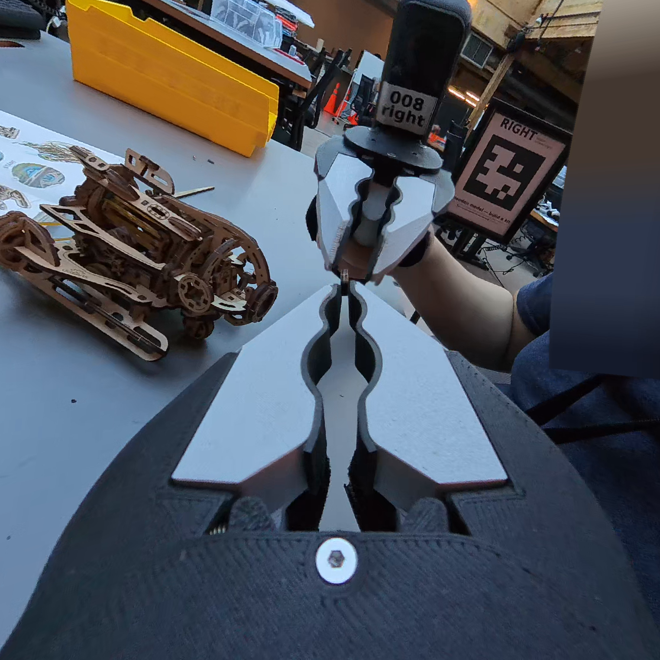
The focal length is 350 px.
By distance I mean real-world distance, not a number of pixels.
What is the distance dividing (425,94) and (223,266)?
17.7 centimetres

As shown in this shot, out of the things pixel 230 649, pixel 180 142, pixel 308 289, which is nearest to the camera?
pixel 230 649

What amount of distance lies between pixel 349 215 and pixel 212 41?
1.888 metres

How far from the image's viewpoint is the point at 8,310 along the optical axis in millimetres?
205

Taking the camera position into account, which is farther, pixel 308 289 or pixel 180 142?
pixel 180 142

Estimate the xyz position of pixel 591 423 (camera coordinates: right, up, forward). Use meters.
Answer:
(0.176, -0.062, 0.227)

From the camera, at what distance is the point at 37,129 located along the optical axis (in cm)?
37.0

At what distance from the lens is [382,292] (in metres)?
0.423

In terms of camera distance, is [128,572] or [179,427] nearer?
[128,572]

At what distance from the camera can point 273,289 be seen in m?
0.209

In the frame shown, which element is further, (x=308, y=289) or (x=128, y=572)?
(x=308, y=289)

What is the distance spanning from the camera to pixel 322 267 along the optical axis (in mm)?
408

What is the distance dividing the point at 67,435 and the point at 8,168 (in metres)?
0.250

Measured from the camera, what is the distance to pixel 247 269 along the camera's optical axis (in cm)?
34.2

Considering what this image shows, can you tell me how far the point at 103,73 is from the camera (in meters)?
0.515

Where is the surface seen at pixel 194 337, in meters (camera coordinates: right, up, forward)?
(-0.092, -0.004, 0.245)

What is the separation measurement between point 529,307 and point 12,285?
441 mm

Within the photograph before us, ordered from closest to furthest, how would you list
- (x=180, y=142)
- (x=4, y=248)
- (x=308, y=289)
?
(x=4, y=248), (x=308, y=289), (x=180, y=142)

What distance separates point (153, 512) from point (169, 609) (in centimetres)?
1.8

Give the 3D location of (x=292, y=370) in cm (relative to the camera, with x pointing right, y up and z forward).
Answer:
(-0.9, -1.0, 9.1)

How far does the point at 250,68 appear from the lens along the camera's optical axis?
5.214 ft

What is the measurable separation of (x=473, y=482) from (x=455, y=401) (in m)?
0.020

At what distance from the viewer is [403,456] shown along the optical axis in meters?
0.069
